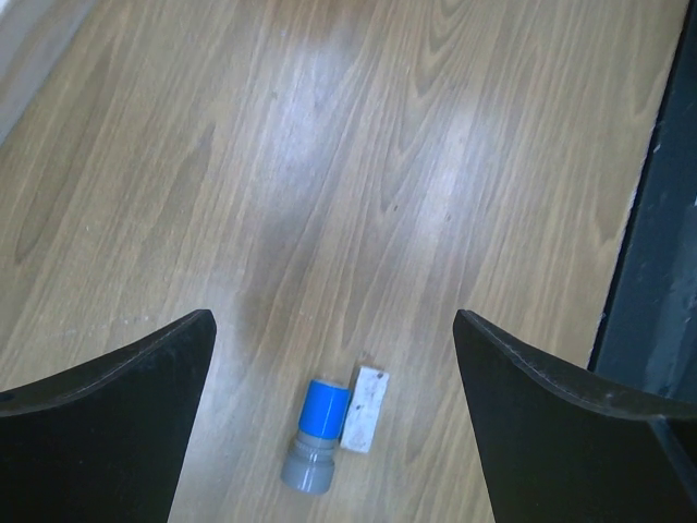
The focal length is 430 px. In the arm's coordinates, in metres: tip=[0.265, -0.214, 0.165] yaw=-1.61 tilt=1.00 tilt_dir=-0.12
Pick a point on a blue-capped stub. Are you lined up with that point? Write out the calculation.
Blue-capped stub: at (322, 414)
Spot straight below the gripper: (316, 318)
Offset right in the image ≈ 0.003 m
Offset up in the image ≈ -0.059 m
Image right, in the arm's axes = (cos(yaw), sin(yaw)) = (cos(-1.61), sin(-1.61)) = (-0.039, -0.999)
Image up, in the arm's axes = (-sin(yaw), cos(yaw)) = (0.999, -0.039)
Move = offset right × image right + offset up × image up = 0.003 × (-0.039, -0.999) + (-0.059) × (0.999, -0.039) = (-0.059, -0.001) m
Target = tip + move = (0.265, -0.214) + (-0.059, -0.001) = (0.206, -0.215) m
Length of the move = √((-0.059)² + (-0.001)²) = 0.059 m
Lined up (within 0.02 m)? 0.059 ≥ 0.02, so no
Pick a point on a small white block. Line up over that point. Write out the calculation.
Small white block: at (371, 384)
Spot straight below the gripper: (316, 318)
Offset right in the image ≈ 0.037 m
Offset up in the image ≈ -0.044 m
Image right, in the arm's axes = (cos(yaw), sin(yaw)) = (cos(-1.61), sin(-1.61)) = (-0.039, -0.999)
Image up, in the arm's axes = (-sin(yaw), cos(yaw)) = (0.999, -0.039)
Move = offset right × image right + offset up × image up = 0.037 × (-0.039, -0.999) + (-0.044) × (0.999, -0.039) = (-0.045, -0.035) m
Target = tip + move = (0.265, -0.214) + (-0.045, -0.035) = (0.220, -0.249) m
Length of the move = √((-0.045)² + (-0.035)²) = 0.057 m
Already lined up (within 0.02 m)? 0.057 ≥ 0.02, so no
